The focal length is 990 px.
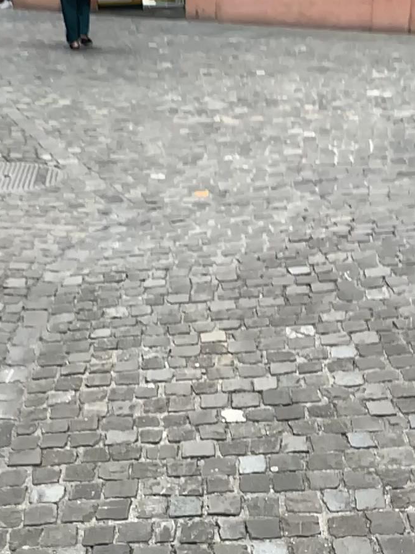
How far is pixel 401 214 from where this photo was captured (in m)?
4.71

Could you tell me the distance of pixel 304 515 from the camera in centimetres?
253

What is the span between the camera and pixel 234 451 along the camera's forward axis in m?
2.86

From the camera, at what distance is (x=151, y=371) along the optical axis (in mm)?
3395

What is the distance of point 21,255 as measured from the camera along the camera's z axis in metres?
4.52

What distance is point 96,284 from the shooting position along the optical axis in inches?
165

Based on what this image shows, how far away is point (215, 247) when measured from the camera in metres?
4.51

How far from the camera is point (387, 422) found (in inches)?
117

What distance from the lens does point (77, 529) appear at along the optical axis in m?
2.52

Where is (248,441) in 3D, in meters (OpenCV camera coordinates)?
(0.12, 0.49, 2.91)
